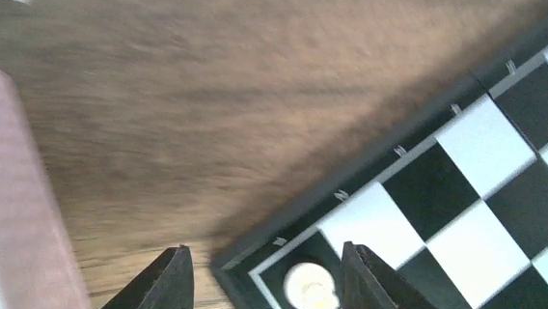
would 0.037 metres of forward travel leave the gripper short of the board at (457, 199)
yes
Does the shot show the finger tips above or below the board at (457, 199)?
below
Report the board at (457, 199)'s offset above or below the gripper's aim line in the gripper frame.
down: 0.021 metres
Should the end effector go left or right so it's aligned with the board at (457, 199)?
right
